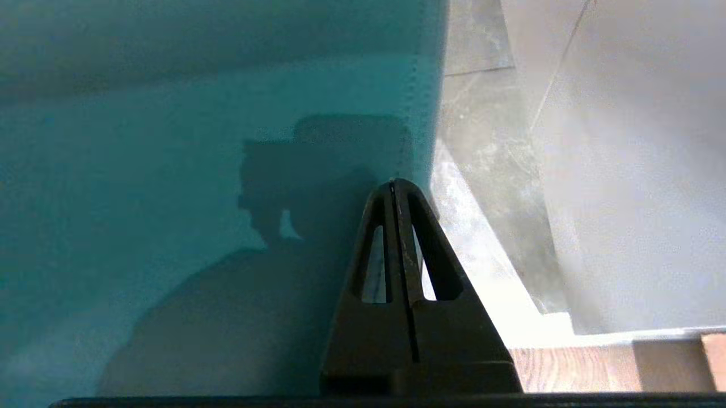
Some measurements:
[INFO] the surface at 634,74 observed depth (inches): 15
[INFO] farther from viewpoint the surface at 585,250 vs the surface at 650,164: surface at 585,250
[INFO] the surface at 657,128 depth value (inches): 14
